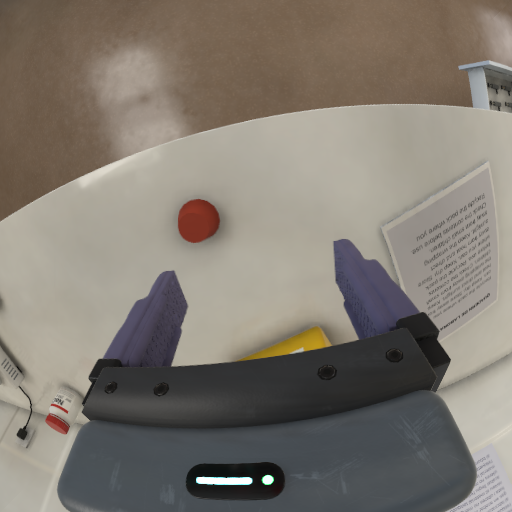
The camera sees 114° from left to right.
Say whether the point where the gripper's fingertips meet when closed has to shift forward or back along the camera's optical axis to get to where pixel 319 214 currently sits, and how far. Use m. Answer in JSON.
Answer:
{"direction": "forward", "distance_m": 0.134}

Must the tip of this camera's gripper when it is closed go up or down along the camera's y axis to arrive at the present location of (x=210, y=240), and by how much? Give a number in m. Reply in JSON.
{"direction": "up", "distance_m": 0.030}

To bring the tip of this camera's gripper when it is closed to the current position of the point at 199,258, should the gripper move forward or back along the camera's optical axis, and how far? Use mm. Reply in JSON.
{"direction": "forward", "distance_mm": 157}

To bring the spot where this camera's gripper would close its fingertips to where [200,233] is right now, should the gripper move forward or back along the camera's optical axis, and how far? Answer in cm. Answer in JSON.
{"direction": "forward", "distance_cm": 11.3}

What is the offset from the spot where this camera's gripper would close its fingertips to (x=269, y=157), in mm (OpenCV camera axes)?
(14, -116, 106)

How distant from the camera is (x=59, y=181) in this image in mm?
1176

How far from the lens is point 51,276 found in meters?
0.323

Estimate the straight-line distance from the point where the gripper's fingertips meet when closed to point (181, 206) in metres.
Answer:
0.168

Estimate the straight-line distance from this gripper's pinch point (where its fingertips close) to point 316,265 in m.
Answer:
0.179

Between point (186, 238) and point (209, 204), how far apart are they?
0.149ft

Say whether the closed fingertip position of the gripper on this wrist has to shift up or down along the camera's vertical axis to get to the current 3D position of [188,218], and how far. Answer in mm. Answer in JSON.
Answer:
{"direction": "up", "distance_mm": 51}

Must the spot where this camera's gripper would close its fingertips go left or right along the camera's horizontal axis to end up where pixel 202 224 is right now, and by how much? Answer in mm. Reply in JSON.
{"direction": "left", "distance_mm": 55}

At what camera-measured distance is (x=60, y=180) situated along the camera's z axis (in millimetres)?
1174

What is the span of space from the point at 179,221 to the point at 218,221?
0.046m

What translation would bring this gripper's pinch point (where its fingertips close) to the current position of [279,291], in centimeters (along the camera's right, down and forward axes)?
(3.1, 3.4, 17.9)

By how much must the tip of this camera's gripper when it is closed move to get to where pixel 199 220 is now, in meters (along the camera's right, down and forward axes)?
(-0.058, -0.049, 0.107)

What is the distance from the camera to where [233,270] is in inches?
12.51

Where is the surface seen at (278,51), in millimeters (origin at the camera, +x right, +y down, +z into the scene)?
(105, -955, 937)

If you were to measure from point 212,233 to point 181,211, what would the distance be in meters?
0.043

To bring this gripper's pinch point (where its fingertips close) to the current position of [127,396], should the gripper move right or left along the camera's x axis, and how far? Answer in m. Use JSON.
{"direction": "left", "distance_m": 0.035}
